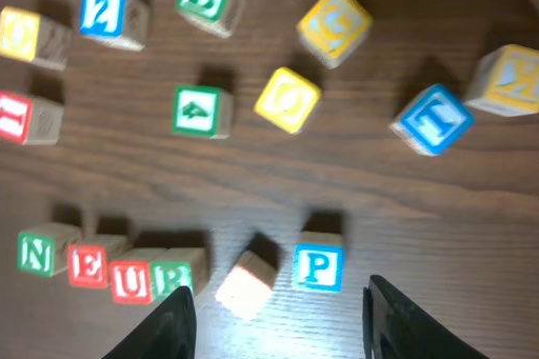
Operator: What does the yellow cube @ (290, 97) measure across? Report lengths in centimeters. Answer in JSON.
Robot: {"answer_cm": 3.1}
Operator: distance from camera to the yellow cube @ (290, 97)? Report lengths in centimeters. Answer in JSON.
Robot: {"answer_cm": 20.5}
